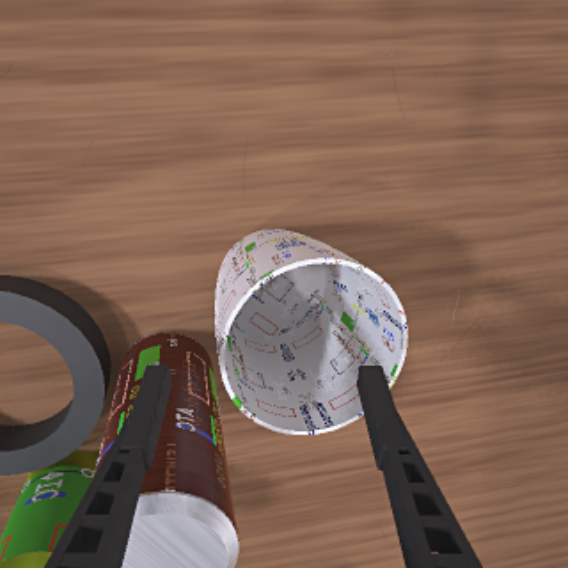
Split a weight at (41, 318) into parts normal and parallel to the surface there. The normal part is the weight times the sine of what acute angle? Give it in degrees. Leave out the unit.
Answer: 90
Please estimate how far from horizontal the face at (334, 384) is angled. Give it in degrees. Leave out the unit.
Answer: 88
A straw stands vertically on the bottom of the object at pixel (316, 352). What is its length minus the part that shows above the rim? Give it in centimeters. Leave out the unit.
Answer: 8.6
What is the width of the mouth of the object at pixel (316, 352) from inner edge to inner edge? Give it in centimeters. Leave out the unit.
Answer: 7.2
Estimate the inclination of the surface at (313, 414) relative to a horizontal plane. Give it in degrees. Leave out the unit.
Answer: 89
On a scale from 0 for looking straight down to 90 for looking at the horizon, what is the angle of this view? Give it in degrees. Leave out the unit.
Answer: 22
